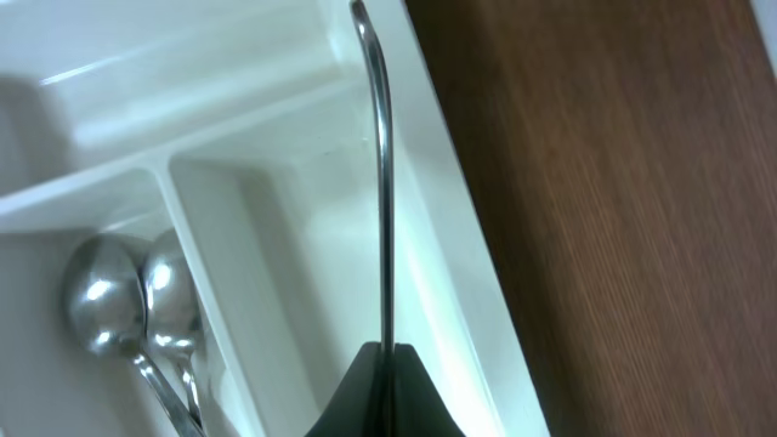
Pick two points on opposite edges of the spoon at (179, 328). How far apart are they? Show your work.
True size: about 2.7 cm
Endpoints: (147, 331), (201, 326)
Apparent size = sqrt((201 - 147)^2 + (331 - 326)^2) = 54 px
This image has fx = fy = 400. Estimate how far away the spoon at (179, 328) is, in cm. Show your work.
Depth = focal length * true size / apparent size = 400 * 2.7 / 54 = 20.0 cm
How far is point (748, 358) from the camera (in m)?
0.224
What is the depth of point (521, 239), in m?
0.221
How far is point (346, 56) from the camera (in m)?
0.212
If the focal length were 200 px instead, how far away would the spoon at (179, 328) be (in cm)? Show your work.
Depth = focal length * true size / apparent size = 200 * 2.7 / 54 = 10.0 cm
